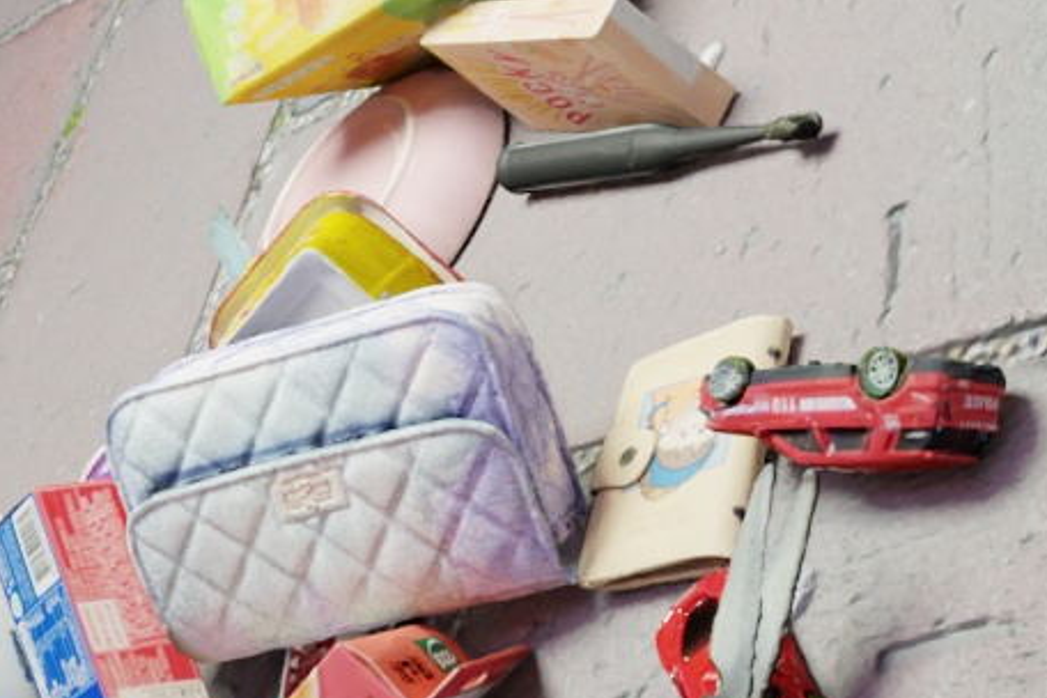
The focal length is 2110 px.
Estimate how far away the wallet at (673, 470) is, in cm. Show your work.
Edge pixels: (728, 322), (645, 586)
Physical span parallel to the image plane ~ 11.3 cm
Span in the image = sqrt((728 - 645)**2 + (586 - 322)**2) = 277 px
Distance from the camera = focal length * physical span / span in the image = 2110 * 11.3 / 277 = 86.1 cm
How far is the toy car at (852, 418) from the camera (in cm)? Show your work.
Edge pixels: (699, 408), (1007, 396)
Physical span parallel to the image plane ~ 11.4 cm
Span in the image = sqrt((1007 - 699)**2 + (408 - 396)**2) = 308 px
Distance from the camera = focal length * physical span / span in the image = 2110 * 11.4 / 308 = 78.1 cm
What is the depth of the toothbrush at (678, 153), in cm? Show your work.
Edge pixels: (495, 174), (825, 127)
Physical span parallel to the image plane ~ 15.7 cm
Span in the image = sqrt((825 - 495)**2 + (174 - 127)**2) = 333 px
Distance from the camera = focal length * physical span / span in the image = 2110 * 15.7 / 333 = 99.5 cm
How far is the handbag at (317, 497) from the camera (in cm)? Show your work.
Edge pixels: (127, 537), (562, 423)
Physical span parallel to the image plane ~ 19.2 cm
Span in the image = sqrt((562 - 127)**2 + (537 - 423)**2) = 450 px
Distance from the camera = focal length * physical span / span in the image = 2110 * 19.2 / 450 = 90.0 cm
